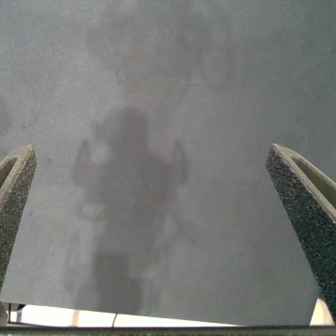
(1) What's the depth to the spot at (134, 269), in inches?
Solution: Estimated at 14.8 inches.
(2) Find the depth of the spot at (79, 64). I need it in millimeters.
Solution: Roughly 322 millimeters from the viewpoint.
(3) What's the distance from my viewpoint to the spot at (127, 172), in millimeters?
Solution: 353 millimeters, roughly.
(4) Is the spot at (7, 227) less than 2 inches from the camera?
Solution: No
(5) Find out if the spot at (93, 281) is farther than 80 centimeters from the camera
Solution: No
